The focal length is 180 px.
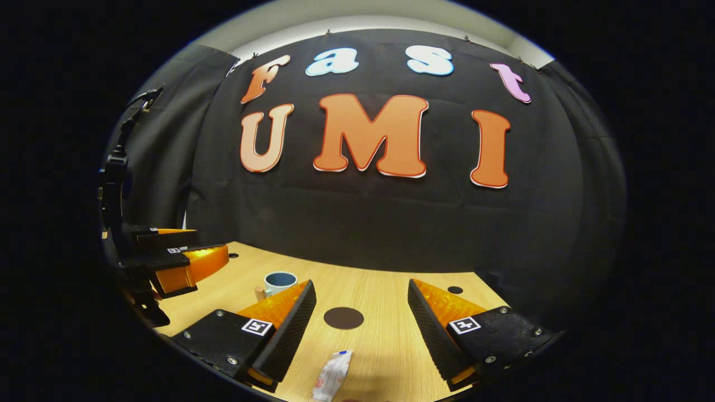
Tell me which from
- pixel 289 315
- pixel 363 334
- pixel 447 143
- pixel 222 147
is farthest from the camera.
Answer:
pixel 222 147

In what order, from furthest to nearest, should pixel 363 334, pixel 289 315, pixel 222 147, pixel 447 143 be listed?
pixel 222 147, pixel 447 143, pixel 363 334, pixel 289 315

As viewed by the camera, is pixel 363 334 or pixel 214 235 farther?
pixel 214 235

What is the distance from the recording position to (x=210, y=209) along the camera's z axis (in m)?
0.53

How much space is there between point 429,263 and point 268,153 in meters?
0.70

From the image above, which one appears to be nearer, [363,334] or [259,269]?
[363,334]

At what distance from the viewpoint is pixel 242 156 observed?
1.857 feet

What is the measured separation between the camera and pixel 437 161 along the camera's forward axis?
1.516 ft

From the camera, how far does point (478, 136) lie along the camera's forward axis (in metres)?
0.42

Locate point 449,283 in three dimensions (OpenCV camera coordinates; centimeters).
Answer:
(28.3, 27.6, 45.6)

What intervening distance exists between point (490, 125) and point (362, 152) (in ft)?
1.43

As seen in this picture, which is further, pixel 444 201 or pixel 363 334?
pixel 444 201

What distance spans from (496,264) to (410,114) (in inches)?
25.80

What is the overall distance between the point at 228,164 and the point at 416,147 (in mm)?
685

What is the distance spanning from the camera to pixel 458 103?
1.328 feet

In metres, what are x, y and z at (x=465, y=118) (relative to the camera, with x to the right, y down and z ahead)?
(0.325, -0.303, 0.413)

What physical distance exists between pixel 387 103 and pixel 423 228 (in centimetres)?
44.6

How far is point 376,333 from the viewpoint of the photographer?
0.898ft

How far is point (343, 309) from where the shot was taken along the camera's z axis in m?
0.35

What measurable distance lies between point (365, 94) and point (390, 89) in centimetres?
8.3

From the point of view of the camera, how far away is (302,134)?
520 mm

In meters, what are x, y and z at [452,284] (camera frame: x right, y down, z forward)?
(0.294, 0.279, 0.452)

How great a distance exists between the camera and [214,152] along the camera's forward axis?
0.51m
